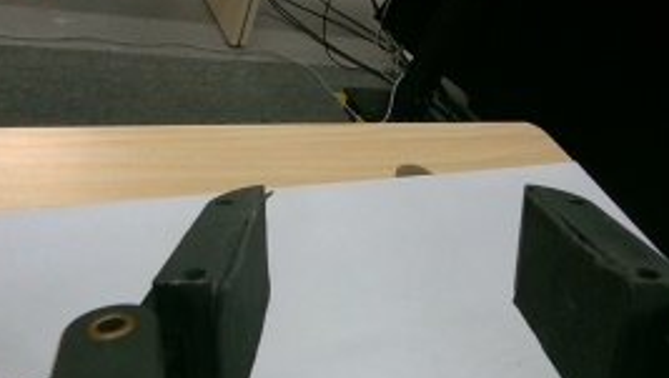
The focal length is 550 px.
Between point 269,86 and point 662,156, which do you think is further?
point 269,86

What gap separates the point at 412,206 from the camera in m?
0.441

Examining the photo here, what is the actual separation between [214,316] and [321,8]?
235.3 cm

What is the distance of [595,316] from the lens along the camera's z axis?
7.7 cm

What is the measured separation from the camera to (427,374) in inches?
13.05

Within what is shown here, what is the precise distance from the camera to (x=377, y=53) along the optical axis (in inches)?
85.56

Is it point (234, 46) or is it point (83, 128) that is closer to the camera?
point (83, 128)

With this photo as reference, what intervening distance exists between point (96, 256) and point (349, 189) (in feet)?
0.631

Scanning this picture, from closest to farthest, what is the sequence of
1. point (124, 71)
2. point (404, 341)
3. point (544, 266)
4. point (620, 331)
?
point (620, 331) < point (544, 266) < point (404, 341) < point (124, 71)

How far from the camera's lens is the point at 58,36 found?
1.551 m

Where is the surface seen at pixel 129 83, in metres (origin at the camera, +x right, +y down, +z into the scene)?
(-0.565, -0.291, 1.511)

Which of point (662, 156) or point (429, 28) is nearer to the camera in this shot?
point (662, 156)

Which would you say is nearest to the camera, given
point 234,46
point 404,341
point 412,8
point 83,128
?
point 404,341

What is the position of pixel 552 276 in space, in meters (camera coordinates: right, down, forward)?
(0.036, 0.014, 0.089)

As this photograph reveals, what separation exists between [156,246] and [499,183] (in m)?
0.322

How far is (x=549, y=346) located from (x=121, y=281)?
0.874ft

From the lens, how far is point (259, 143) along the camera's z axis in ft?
1.524

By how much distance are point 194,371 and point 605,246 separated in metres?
0.061

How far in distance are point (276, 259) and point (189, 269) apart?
284 millimetres

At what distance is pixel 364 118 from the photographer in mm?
1771

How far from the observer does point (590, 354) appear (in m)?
0.078

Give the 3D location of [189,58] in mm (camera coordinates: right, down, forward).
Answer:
(-449, -405, 1697)

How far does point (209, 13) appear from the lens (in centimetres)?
194.9
